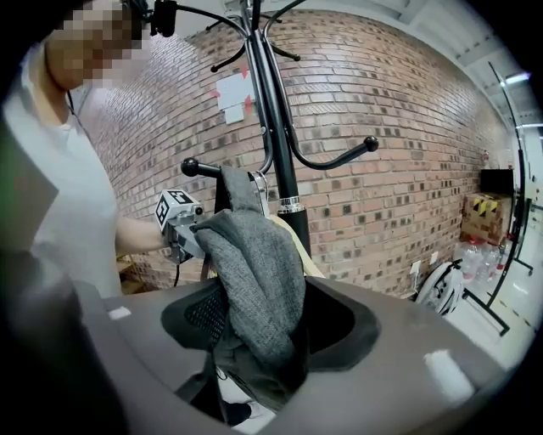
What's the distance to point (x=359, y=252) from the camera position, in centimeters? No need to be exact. Approx. 59 centimeters
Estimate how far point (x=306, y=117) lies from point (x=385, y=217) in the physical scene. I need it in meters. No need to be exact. Approx. 0.63 meters
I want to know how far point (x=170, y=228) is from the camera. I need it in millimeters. Approx. 213 millimeters
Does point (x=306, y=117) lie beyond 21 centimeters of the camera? Yep
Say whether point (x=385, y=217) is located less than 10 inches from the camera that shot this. Nope
